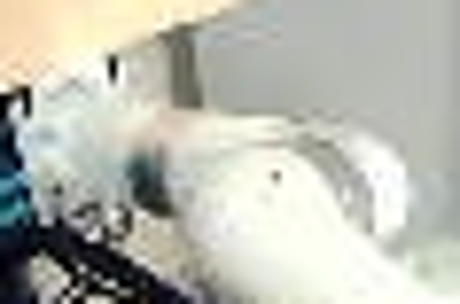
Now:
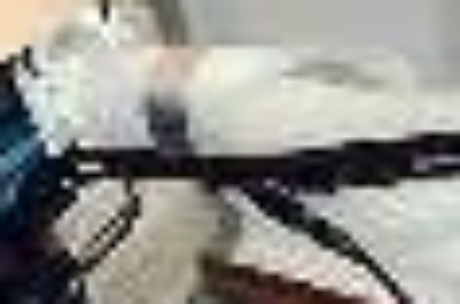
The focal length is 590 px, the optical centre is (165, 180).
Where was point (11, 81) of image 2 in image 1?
[5, 115]
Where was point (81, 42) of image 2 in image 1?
[83, 97]
